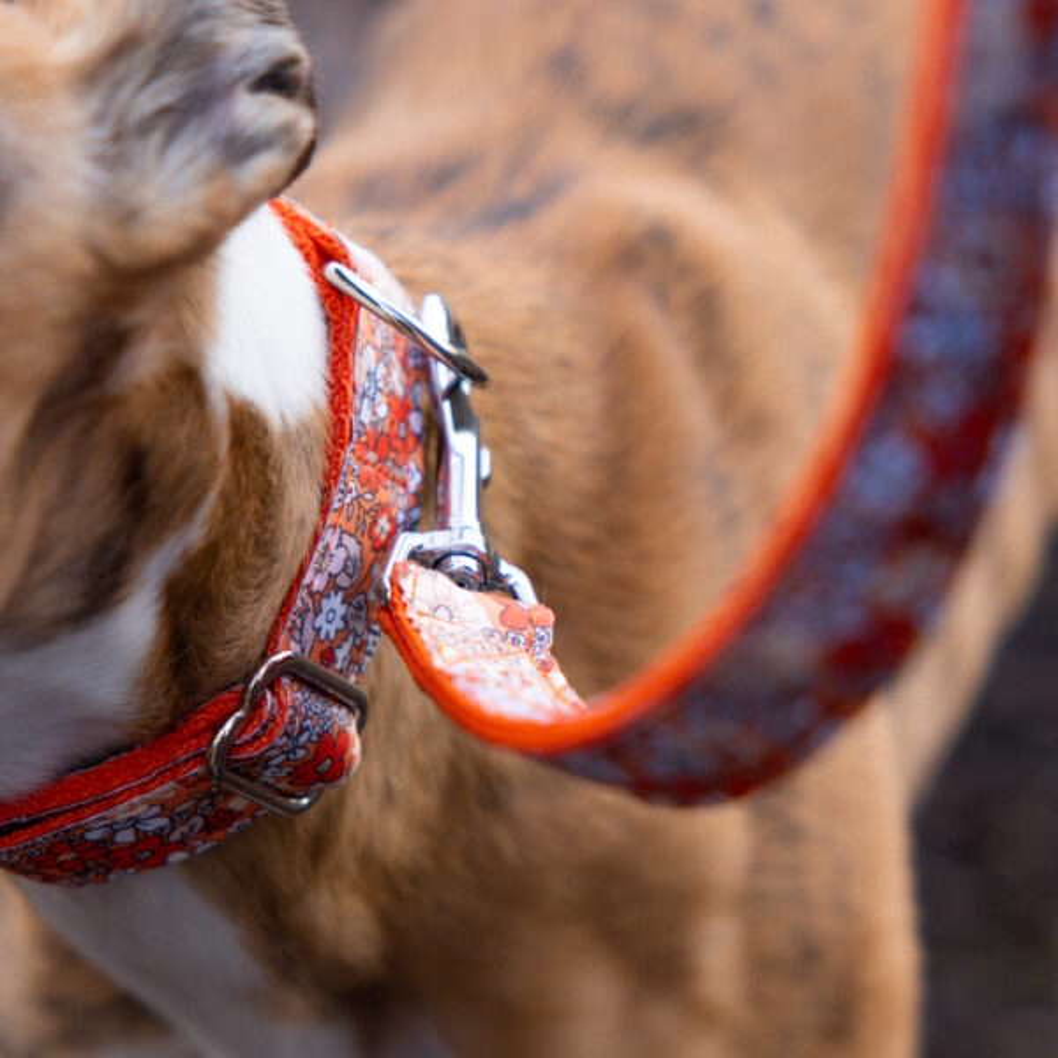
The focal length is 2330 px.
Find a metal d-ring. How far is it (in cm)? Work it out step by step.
Location: (404, 323)
Edge pixels: (327, 267), (487, 383)
Apparent size = √((487 − 327)² + (383 − 267)²) = 198 px
Physical size ≈ 3.7 cm
Distance = focal length × physical size / apparent size = 2330 × 3.7 / 198 = 43.5 cm
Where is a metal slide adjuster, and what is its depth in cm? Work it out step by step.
Location: (247, 707)
Edge pixels: (235, 790), (323, 667)
Apparent size = √((323 − 235)² + (790 − 667)²) = 151 px
Physical size ≈ 2.7 cm
Distance = focal length × physical size / apparent size = 2330 × 2.7 / 151 = 41.7 cm
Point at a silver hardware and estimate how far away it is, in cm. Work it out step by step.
Location: (457, 482)
Edge pixels: (436, 295), (468, 588)
Apparent size = √((468 − 436)² + (588 − 295)²) = 295 px
Physical size ≈ 5.6 cm
Distance = focal length × physical size / apparent size = 2330 × 5.6 / 295 = 44.2 cm
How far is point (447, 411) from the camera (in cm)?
45.1
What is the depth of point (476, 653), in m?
0.407
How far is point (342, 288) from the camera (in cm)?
43.3
